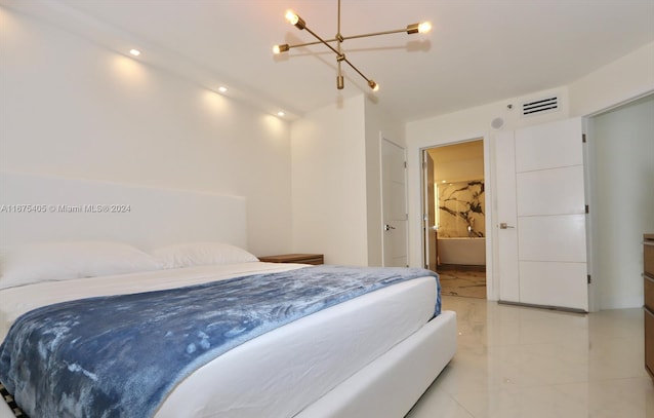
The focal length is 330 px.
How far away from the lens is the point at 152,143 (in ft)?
9.58

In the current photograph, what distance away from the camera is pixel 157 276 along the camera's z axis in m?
2.05

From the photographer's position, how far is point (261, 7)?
2.33 metres

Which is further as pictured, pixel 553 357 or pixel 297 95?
pixel 297 95

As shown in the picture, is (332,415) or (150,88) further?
(150,88)

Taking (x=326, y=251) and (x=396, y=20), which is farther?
(x=326, y=251)

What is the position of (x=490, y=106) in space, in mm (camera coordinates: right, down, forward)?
(2103, -1319, 4192)

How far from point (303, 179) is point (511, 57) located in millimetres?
2634

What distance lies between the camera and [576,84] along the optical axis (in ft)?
11.8

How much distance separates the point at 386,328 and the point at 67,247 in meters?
2.01

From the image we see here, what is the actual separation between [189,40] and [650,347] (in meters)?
3.72

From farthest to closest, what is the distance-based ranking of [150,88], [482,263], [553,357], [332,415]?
1. [482,263]
2. [150,88]
3. [553,357]
4. [332,415]

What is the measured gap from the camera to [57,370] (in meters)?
0.89

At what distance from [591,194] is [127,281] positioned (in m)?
4.41

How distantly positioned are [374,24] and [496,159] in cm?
244

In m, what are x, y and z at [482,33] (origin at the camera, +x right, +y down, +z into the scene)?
(1.28, -1.44, 2.69)

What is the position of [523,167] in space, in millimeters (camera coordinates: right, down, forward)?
(2320, -485, 3852)

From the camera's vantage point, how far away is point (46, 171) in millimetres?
2297

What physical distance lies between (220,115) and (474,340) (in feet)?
10.7

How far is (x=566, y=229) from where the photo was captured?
3.56 meters

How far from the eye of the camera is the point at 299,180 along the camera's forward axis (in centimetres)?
441

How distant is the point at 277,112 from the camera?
4.17 meters

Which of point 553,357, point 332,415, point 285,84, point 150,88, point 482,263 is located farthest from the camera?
point 482,263
